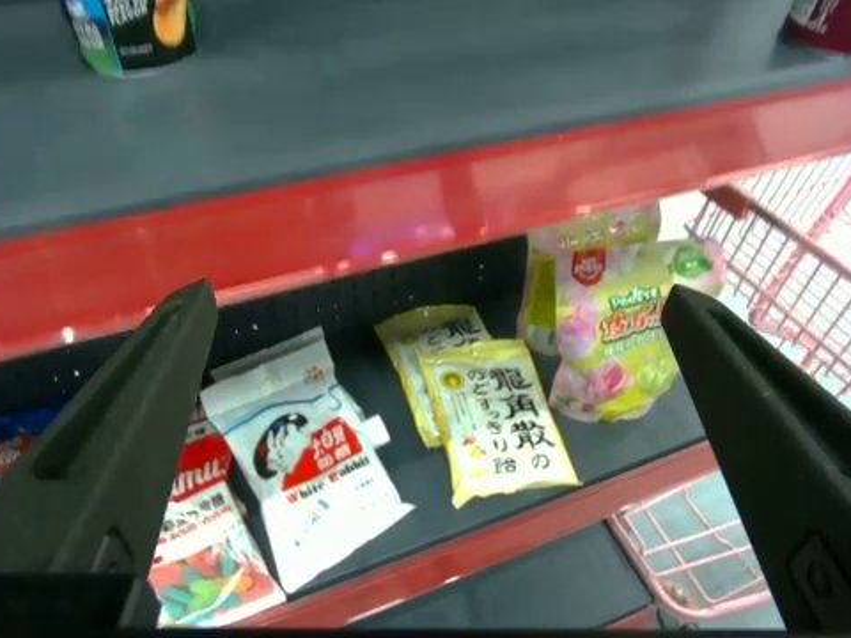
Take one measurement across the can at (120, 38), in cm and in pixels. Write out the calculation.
Real span ~ 5.8 cm
Edge pixels: (77, 38), (194, 38)
Span in pixels = 194 - 77 = 117 px
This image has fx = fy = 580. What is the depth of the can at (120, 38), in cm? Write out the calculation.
Depth = focal length * real span / span in pixels = 580 * 5.8 / 117 = 28.8 cm
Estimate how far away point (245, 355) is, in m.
0.68
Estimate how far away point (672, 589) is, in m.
0.92
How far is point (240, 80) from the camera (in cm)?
29.8
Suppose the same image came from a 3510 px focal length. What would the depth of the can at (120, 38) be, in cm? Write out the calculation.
Depth = focal length * real span / span in pixels = 3510 * 5.8 / 117 = 174.0 cm
